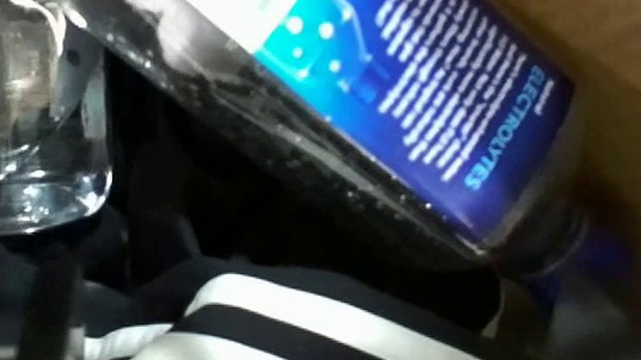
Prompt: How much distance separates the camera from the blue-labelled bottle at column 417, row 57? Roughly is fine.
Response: 21 centimetres

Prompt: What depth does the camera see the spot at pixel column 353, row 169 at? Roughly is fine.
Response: 21 centimetres

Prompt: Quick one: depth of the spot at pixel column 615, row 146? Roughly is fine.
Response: 25 centimetres

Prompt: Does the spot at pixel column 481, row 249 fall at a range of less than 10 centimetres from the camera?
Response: no

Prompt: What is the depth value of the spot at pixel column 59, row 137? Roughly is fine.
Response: 28 centimetres

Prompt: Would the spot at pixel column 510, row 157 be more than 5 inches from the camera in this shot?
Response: yes

